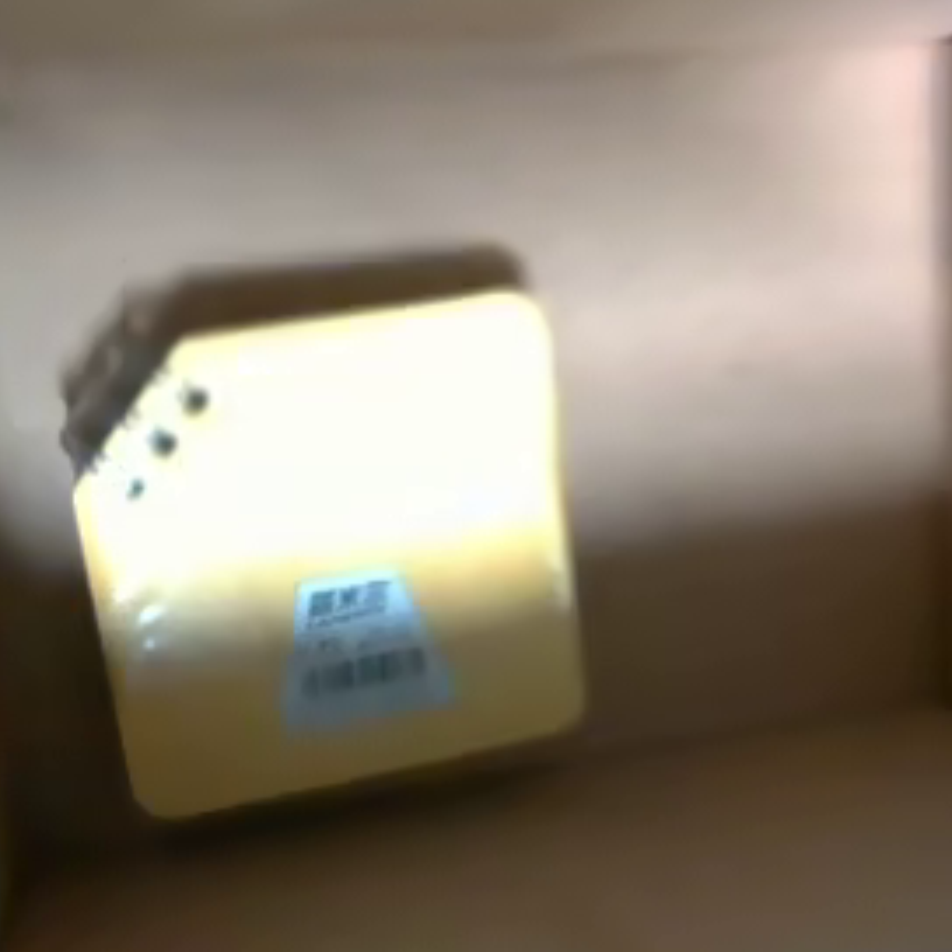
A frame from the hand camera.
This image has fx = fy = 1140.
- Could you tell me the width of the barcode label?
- The barcode label: about 24 millimeters.
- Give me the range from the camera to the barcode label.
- The camera is 196 millimeters from the barcode label.
